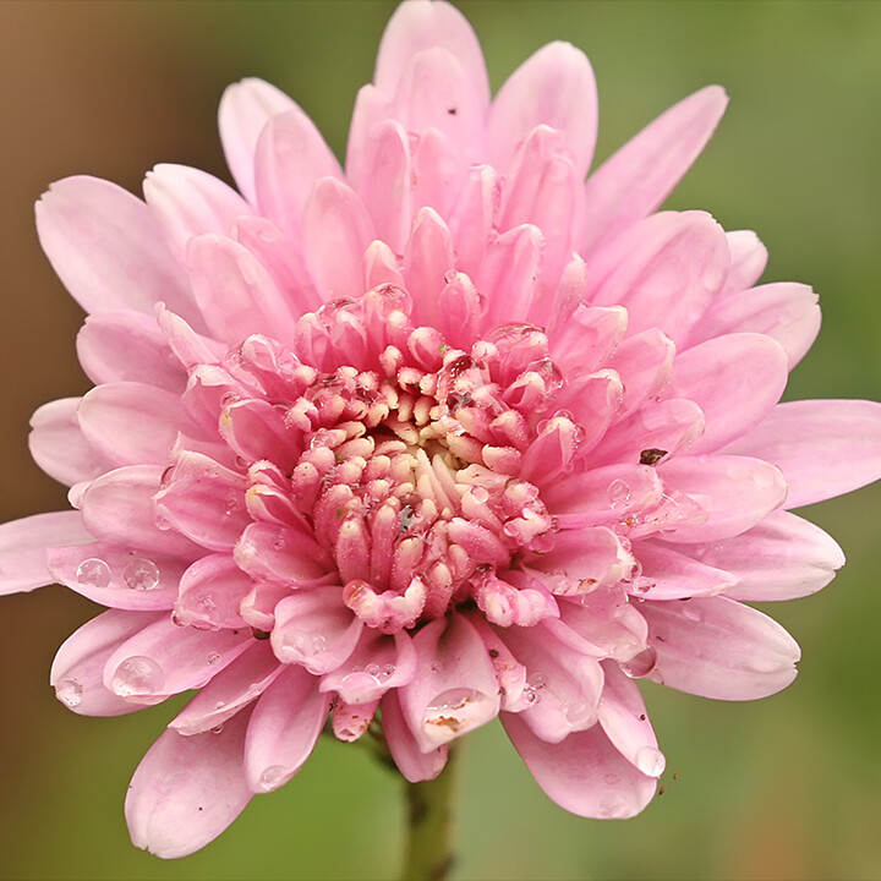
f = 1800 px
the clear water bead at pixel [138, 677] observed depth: 4 inches
